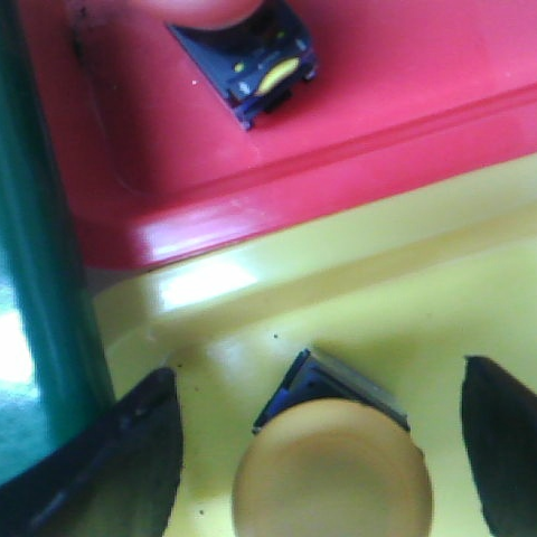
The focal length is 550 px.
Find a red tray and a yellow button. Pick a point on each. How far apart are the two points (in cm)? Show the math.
Red tray: at (433, 90), depth: about 18.7 cm
Yellow button: at (331, 470), depth: about 10.5 cm
Gap in the image plane: about 10.3 cm
Depth gap = 18.7 - 10.5 = 8.2 cm
Total distance = sqrt(gap in the image plane^2 + depth gap^2) = sqrt(10.3^2 + 8.2^2) = 13.2 cm
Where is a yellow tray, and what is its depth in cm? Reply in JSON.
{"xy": [535, 263], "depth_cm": 18.4}
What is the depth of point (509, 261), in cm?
18.4
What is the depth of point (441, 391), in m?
0.183
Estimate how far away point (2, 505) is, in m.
0.069
